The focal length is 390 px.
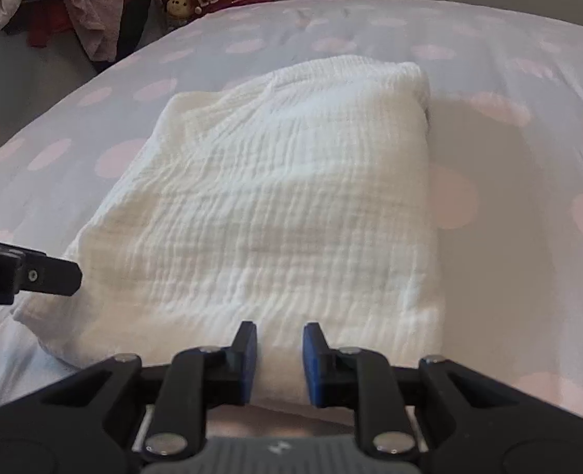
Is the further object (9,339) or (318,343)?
(9,339)

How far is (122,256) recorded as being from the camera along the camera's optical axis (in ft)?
0.675

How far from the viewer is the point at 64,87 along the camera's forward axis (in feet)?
4.481

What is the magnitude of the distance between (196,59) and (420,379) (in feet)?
2.117

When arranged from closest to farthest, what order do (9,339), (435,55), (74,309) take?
1. (74,309)
2. (9,339)
3. (435,55)

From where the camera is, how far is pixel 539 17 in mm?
734

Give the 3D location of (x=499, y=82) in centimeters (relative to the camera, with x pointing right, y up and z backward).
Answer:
(26.9, 19.8, -41.7)

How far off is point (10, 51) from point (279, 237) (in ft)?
5.032

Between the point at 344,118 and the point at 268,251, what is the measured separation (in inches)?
4.24

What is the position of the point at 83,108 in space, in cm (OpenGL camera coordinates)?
(-34.0, 21.1, -54.3)

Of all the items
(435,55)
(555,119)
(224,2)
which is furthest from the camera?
(224,2)

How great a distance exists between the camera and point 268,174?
0.779ft

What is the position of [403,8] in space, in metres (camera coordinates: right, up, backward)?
(0.263, 0.531, -0.758)

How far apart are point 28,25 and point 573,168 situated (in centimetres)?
166.4

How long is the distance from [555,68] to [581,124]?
0.651 feet

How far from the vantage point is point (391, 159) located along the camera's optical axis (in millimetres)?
224

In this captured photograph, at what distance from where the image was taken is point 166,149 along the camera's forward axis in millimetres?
279

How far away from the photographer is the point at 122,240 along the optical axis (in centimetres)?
21.5

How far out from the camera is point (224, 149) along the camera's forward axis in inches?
10.49

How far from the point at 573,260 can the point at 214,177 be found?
25.5cm

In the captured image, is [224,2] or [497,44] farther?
[224,2]

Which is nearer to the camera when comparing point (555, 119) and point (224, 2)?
point (555, 119)

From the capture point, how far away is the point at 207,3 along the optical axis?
1.538 meters
